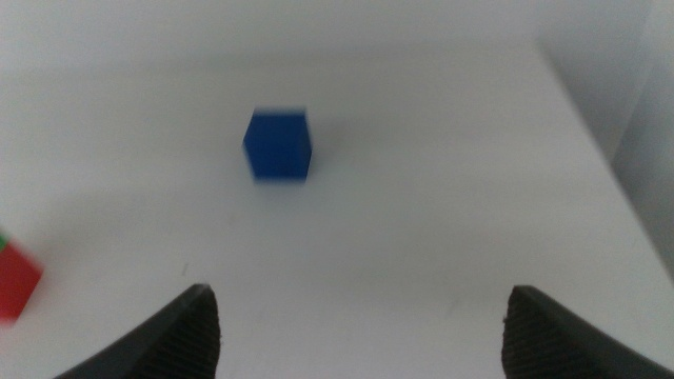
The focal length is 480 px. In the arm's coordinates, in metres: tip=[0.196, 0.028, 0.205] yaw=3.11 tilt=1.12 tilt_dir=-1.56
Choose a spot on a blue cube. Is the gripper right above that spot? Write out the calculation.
Blue cube: pixel (277, 143)
Where the gripper would land: below the image
Offset right in the image ≈ -0.074 m
Offset up in the image ≈ 0.255 m
Image right, in the arm's axes = (cos(yaw), sin(yaw)) = (cos(3.11), sin(3.11)) = (-1.000, 0.032)
Image up, in the arm's axes = (-sin(yaw), cos(yaw)) = (-0.032, -1.000)
Move = offset right * image right + offset up * image up = -0.074 * (-1.000, 0.032) + 0.255 * (-0.032, -1.000) = (0.066, -0.257) m
Target = tip + move = (0.196, 0.028) + (0.066, -0.257) = (0.262, -0.229) m
Distance to move = sqrt(0.066^2 + (-0.257)^2) = 0.265 m
Lined up (within 0.02 m)? 0.265 >= 0.02, so no
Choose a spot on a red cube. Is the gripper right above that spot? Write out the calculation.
Red cube: pixel (19, 270)
Where the gripper would land: below the image
Offset right in the image ≈ -0.267 m
Offset up in the image ≈ 0.148 m
Image right, in the arm's axes = (cos(yaw), sin(yaw)) = (cos(3.11), sin(3.11)) = (-1.000, 0.032)
Image up, in the arm's axes = (-sin(yaw), cos(yaw)) = (-0.032, -1.000)
Move = offset right * image right + offset up * image up = -0.267 * (-1.000, 0.032) + 0.148 * (-0.032, -1.000) = (0.262, -0.157) m
Target = tip + move = (0.196, 0.028) + (0.262, -0.157) = (0.458, -0.129) m
Distance to move = sqrt(0.262^2 + (-0.157)^2) = 0.305 m
Lined up (within 0.02 m)? 0.305 >= 0.02, so no
